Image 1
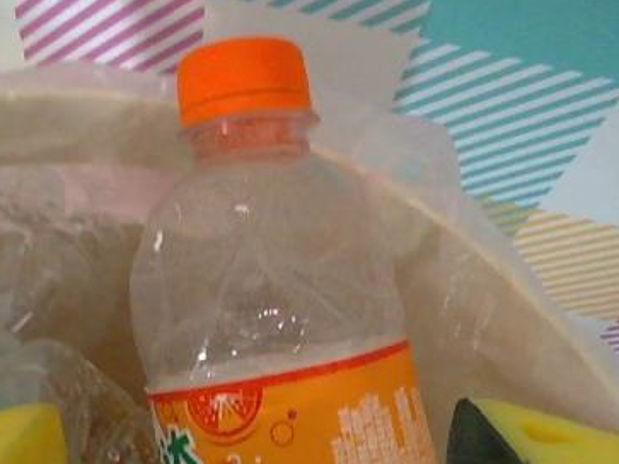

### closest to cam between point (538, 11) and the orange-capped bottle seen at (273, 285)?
orange-capped bottle seen at (273, 285)

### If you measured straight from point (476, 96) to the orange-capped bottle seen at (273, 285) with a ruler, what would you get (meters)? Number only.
0.194

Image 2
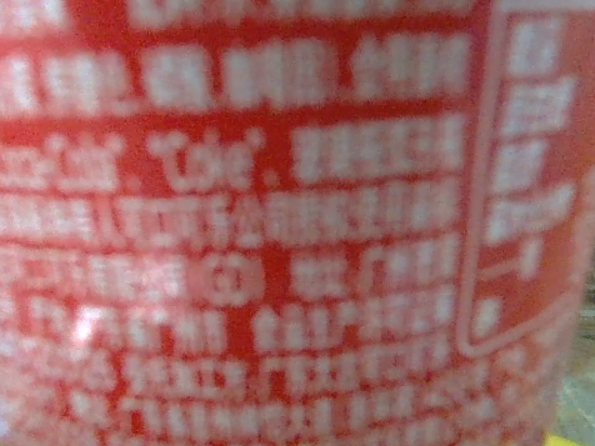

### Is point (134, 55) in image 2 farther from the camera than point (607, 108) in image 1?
no

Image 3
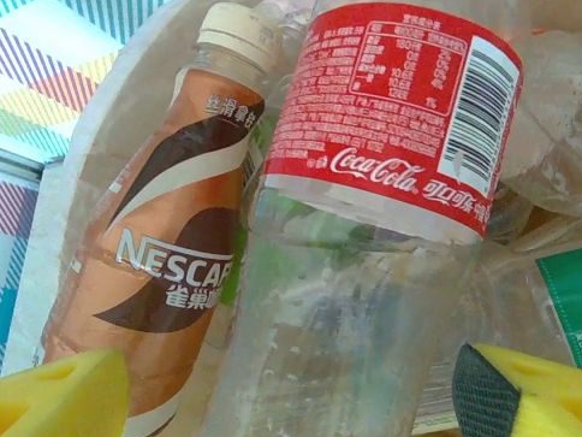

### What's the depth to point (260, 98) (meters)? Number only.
0.177

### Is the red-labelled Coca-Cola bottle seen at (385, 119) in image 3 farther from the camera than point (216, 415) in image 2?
yes

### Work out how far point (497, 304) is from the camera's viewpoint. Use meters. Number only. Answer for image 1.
0.159

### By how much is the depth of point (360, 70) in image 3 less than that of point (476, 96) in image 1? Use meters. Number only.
0.181

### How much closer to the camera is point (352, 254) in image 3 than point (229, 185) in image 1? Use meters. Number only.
0.032

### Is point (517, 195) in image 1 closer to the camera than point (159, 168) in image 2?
no

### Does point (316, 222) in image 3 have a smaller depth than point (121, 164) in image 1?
yes

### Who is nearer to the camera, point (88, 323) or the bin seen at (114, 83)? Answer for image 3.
point (88, 323)

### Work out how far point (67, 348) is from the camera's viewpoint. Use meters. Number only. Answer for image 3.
0.162

